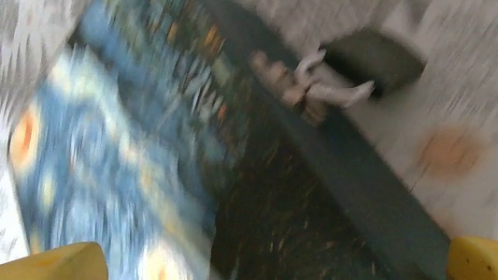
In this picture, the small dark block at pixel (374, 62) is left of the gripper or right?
Right
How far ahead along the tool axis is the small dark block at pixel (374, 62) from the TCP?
59 millimeters
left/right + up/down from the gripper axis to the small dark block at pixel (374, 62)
Right: 37 millimeters; up: 34 millimeters
